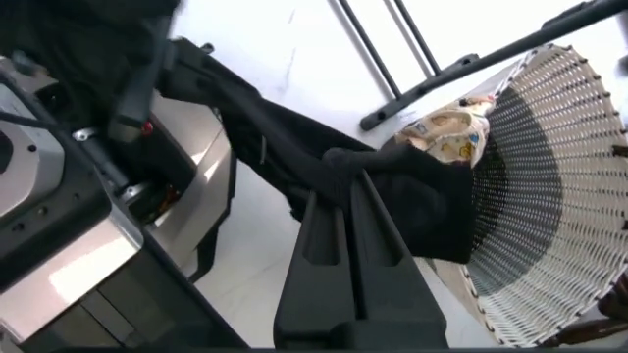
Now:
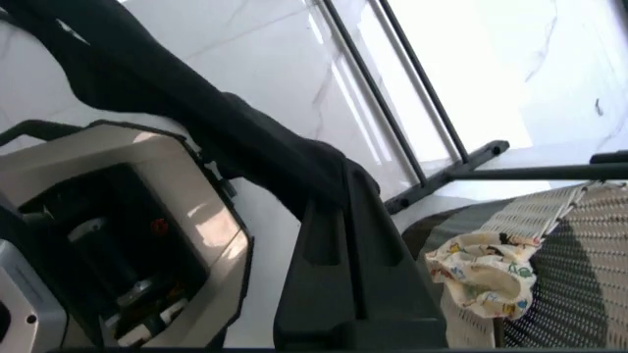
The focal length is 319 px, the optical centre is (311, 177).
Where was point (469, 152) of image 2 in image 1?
[442, 68]
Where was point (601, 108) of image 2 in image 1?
hidden
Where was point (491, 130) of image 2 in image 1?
[461, 45]
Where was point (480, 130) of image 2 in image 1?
[451, 45]
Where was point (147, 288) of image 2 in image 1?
[138, 195]
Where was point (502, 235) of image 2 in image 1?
[462, 101]
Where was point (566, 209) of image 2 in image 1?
[518, 69]
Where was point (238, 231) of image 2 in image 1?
[221, 131]
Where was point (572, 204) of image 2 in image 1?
[523, 65]
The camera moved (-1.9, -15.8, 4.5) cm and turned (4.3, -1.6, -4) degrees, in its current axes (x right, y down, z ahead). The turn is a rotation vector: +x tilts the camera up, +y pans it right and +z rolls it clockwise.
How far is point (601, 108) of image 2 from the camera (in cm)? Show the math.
In image 1: hidden, so can't triangulate
Estimated depth ≈ 96.0 cm
